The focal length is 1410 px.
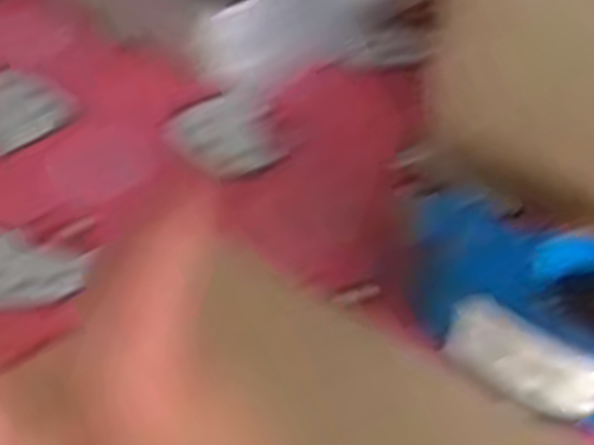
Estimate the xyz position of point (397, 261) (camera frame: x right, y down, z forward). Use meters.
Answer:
(0.053, 0.021, 0.766)

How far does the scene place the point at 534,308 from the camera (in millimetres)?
718

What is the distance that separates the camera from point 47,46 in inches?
38.78

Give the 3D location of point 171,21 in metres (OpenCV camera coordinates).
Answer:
(-0.084, -0.134, 0.941)

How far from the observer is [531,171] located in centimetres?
84.1

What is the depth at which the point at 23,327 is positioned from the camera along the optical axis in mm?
770

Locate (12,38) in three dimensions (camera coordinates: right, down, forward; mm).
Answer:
(-203, -132, 993)

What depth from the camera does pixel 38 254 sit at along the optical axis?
0.81m

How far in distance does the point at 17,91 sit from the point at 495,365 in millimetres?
369

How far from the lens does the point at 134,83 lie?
0.95 meters

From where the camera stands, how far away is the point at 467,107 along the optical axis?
2.802ft

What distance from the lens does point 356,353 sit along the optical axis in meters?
0.72

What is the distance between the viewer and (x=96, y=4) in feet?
3.17

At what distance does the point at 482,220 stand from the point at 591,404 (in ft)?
0.36
